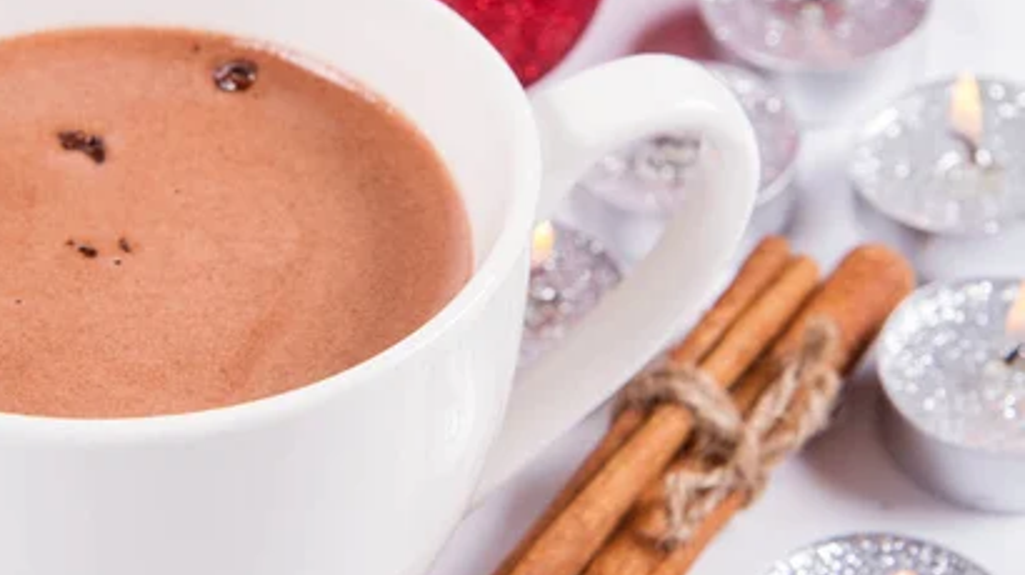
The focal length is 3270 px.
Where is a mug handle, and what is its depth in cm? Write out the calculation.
Location: (671, 261)
Opposite edges: (481, 501), (686, 61)
Size in the image = √((686 − 481)² + (501 − 61)²) = 485 px
True size ≈ 5.6 cm
Depth = focal length × true size / size in the image = 3270 × 5.6 / 485 = 37.8 cm
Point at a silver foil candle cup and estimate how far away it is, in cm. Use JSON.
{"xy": [821, 16], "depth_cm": 47.9}
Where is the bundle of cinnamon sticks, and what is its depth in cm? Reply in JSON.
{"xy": [621, 528], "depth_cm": 40.8}
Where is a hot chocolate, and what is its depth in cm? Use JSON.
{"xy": [113, 228], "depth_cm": 36.6}
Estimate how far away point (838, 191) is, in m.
0.460
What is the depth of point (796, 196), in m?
0.459
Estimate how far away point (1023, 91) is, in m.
0.459
